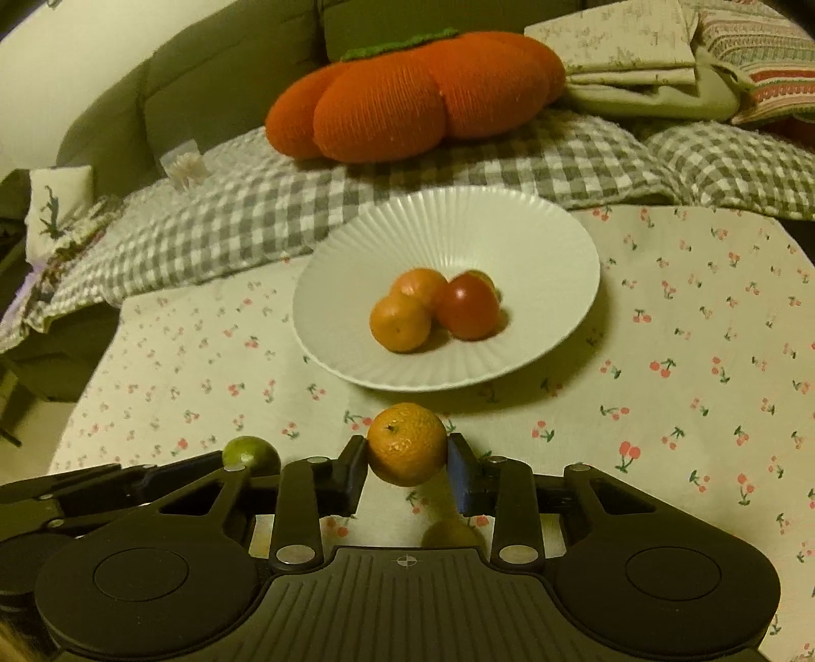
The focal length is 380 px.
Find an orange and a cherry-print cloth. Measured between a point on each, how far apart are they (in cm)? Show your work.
Orange: pixel (406, 437), depth ≈ 12.6 cm
Cherry-print cloth: pixel (683, 387), depth ≈ 18.3 cm
Difference across the image ≈ 16.4 cm
Depth difference = 18.3 - 12.6 = 5.7 cm
Distance = sqrt(difference across the image^2 + depth difference^2) = sqrt(16.4^2 + 5.7^2) = 17.4 cm
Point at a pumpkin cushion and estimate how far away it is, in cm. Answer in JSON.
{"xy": [388, 106], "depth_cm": 28.2}
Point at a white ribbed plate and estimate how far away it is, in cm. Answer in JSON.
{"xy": [539, 256], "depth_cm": 25.7}
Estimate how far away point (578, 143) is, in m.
0.321
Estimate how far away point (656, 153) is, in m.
0.361
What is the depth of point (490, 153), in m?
0.333
